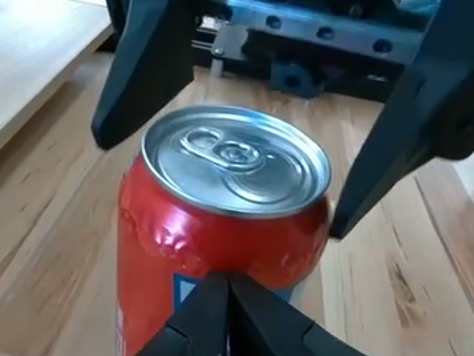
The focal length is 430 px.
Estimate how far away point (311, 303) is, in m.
0.242
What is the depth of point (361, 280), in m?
0.262
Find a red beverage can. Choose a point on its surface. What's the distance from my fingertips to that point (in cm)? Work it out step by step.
Where the fingertips would meet: pixel (228, 291), depth ≈ 11.0 cm
Red beverage can: pixel (226, 210), depth ≈ 10.4 cm
Forward = object depth − fingertip depth = 10.4 − 11.0 = -0.6 cm
Right of the fingertips ≈ -0.1 cm
Down from the fingertips ≈ -2.0 cm
Total distance = √(forward² + right² + down²) = √((-0.6)² + (-0.1)² + (-2.0)²) = 2.1 cm
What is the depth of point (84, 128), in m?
0.351
